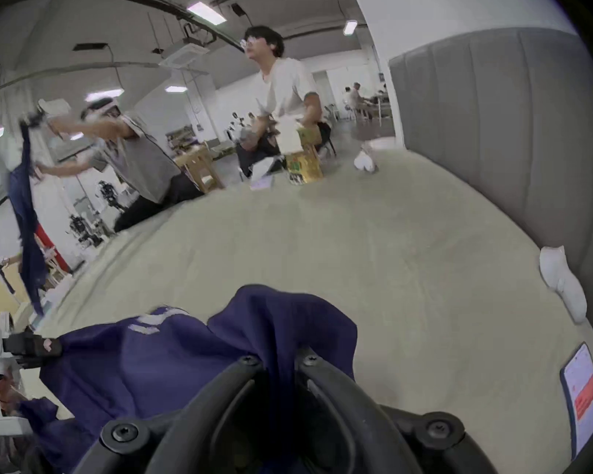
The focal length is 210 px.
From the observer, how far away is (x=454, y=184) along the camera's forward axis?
0.443m

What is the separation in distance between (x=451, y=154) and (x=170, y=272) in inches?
31.84

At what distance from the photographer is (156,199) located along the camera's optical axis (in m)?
1.142

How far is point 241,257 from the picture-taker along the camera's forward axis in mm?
412

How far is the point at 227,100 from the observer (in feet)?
23.257

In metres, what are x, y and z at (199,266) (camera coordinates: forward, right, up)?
(0.426, -0.213, -0.063)

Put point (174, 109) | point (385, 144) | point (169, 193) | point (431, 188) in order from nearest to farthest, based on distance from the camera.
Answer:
point (431, 188) < point (169, 193) < point (385, 144) < point (174, 109)

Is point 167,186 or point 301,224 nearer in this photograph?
point 301,224

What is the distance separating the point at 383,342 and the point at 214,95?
377.57 inches

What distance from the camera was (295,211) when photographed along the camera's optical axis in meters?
0.516

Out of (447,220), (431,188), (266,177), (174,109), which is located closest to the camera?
(447,220)

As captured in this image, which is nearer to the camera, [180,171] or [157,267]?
[157,267]

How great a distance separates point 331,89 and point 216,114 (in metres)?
4.699

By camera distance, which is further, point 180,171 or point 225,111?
point 225,111

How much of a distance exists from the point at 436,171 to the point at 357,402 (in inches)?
26.17

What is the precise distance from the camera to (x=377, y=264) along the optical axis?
0.301 metres

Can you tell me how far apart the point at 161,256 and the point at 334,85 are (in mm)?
8735

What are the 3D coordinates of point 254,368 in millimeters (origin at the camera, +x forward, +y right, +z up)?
(81, -19, -59)

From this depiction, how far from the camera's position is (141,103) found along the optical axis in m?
6.570

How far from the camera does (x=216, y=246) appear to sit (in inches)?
18.98

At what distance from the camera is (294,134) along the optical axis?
23.84 inches

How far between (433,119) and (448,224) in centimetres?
39.1

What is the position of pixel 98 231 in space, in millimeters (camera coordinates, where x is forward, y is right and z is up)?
(2635, -3531, 192)
